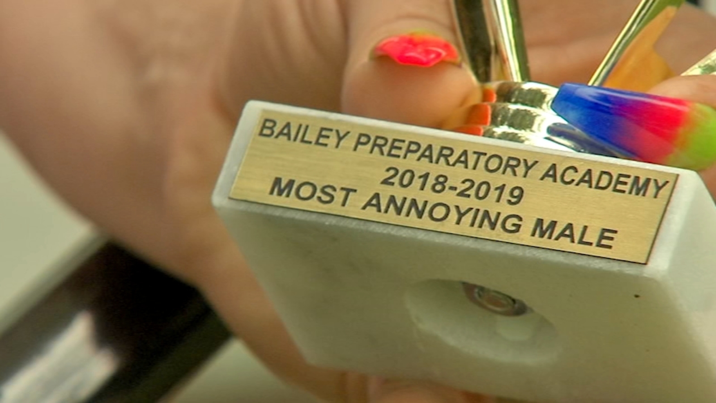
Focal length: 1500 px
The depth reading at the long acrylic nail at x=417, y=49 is 215 mm.
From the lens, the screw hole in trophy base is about 224 mm away.
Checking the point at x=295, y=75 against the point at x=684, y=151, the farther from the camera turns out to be the point at x=295, y=75.
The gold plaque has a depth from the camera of 189 mm.
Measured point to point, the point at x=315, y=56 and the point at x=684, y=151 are 98 mm apart.
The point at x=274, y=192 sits 195 mm from the camera.
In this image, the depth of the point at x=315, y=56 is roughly 277 mm.
